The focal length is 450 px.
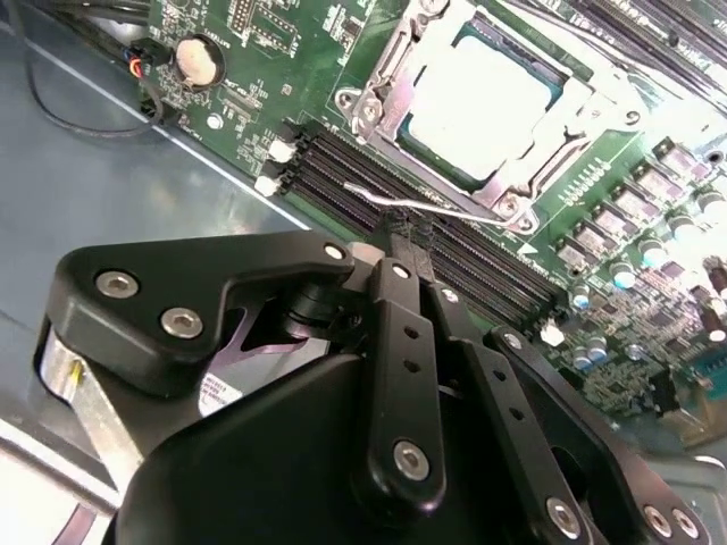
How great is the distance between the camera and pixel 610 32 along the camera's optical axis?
146 mm

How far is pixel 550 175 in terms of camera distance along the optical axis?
17.7cm

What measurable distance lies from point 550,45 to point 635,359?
0.490 feet

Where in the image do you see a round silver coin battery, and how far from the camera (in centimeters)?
(195,63), 19.7 centimeters

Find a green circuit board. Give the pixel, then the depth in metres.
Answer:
(297,68), 0.190 metres

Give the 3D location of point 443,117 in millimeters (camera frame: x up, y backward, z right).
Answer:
(59, -174, 32)

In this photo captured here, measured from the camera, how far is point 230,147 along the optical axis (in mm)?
224

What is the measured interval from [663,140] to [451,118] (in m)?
0.076

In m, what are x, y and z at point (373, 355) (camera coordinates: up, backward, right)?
(-0.016, -0.083, 0.002)

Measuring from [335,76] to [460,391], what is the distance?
0.144 meters

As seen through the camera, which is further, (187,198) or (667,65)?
(187,198)

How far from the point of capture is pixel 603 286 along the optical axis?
0.654 feet

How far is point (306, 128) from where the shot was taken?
0.637 feet

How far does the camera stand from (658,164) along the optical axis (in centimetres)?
16.2

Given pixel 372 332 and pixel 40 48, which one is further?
pixel 40 48

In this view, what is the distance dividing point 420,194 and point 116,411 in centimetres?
16.1

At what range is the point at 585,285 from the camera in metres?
0.202

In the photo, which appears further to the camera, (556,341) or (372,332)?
(556,341)

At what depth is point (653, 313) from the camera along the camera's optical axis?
199mm
